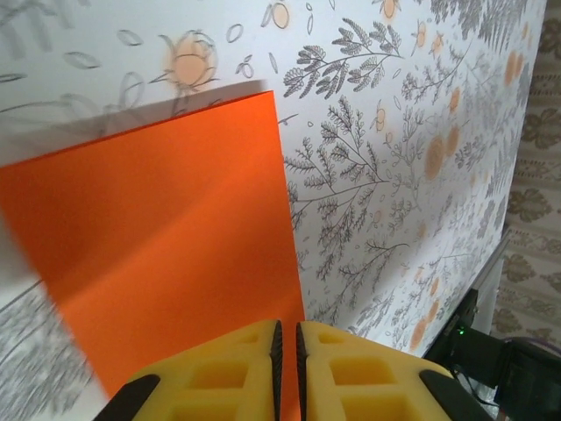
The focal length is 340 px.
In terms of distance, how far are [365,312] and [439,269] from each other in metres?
0.164

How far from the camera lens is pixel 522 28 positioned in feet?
1.324

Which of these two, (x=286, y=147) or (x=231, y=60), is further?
(x=286, y=147)

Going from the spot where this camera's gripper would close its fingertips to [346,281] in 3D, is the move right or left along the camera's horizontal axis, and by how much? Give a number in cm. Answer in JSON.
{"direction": "right", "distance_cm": 4.1}

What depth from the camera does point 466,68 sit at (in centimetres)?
30.3

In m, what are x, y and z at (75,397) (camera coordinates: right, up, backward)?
(-0.069, -0.062, -0.113)

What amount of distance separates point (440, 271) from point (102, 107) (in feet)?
1.254

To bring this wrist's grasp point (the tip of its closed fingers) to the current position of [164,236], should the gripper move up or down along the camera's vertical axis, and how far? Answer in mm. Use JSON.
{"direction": "up", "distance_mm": 25}

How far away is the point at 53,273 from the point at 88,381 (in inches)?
1.68

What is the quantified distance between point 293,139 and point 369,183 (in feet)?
0.271

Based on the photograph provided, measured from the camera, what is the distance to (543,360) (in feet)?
1.256

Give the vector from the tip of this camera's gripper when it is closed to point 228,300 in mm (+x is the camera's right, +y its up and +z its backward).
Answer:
(-26, -5, -56)

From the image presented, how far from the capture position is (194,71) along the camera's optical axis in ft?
0.384

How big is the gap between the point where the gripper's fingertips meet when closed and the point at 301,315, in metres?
0.105

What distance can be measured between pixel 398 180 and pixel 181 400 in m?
0.227

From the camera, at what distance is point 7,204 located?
3.43 inches

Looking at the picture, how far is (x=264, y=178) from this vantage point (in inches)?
5.90

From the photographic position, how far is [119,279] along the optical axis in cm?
11.3

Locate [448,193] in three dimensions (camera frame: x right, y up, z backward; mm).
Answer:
(167, 18, -344)

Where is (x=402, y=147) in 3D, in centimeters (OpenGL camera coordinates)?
(8.6, 4.5, -24.5)

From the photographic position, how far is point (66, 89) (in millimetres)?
92

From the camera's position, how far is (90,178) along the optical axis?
100 millimetres

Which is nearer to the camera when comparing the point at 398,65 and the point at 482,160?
the point at 398,65

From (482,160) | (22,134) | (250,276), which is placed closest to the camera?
(22,134)

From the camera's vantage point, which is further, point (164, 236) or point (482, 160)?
point (482, 160)

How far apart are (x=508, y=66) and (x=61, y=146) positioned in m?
0.470

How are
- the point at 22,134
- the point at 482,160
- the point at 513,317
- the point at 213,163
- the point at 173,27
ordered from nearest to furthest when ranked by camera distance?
1. the point at 22,134
2. the point at 173,27
3. the point at 213,163
4. the point at 482,160
5. the point at 513,317
